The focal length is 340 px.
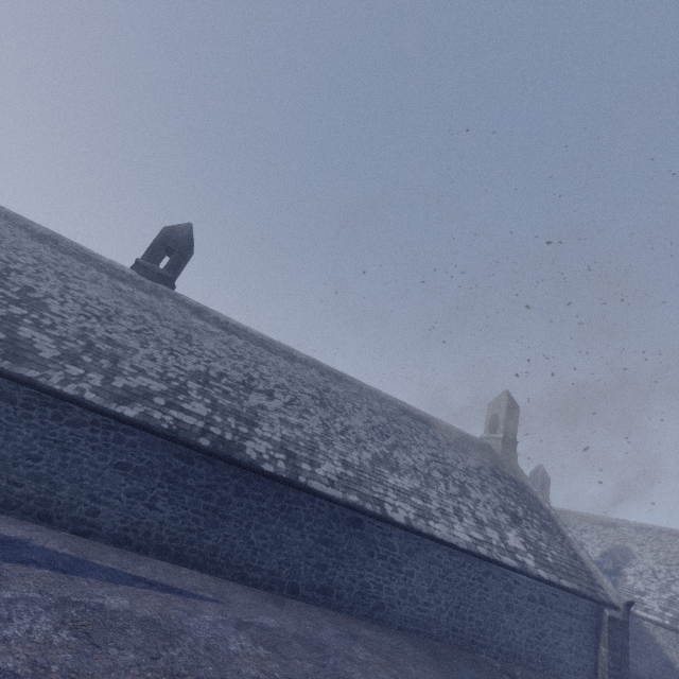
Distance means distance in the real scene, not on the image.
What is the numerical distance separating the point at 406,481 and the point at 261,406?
6.48 metres

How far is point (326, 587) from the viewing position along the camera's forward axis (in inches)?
398

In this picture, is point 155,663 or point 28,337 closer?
point 155,663

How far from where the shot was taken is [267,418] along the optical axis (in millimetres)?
12305

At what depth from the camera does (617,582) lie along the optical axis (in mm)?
22188

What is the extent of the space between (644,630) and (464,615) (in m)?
16.8

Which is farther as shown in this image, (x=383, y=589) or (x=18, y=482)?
(x=383, y=589)

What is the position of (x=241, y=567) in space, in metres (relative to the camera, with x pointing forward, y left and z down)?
(9.42, 2.72, 6.32)

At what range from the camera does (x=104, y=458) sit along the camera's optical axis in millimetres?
8914

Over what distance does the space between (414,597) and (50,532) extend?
10431 mm

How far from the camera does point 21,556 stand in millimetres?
6363

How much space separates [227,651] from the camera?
5.83 meters

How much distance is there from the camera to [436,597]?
37.0 ft

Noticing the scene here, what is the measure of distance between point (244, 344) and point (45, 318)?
7.54 meters

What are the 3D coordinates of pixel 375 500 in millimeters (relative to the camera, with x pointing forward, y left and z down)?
(11625, -1217, 5504)

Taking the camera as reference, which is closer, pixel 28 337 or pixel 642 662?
pixel 28 337

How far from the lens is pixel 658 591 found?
810 inches

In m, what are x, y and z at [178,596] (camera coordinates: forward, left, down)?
(7.17, 3.39, 5.43)

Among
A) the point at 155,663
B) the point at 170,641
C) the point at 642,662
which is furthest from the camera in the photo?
the point at 642,662

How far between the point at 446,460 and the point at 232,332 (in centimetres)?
1237

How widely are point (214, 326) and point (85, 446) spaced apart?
858 centimetres

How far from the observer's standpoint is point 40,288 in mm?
12016

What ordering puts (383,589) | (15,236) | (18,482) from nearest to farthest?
(18,482) < (383,589) < (15,236)
